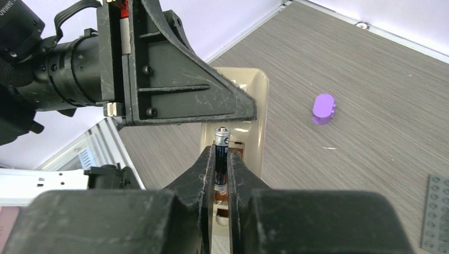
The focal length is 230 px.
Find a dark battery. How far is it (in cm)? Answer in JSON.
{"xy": [221, 135], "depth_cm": 14.2}
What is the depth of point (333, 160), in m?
0.463
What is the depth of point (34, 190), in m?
0.359
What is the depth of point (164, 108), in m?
0.166
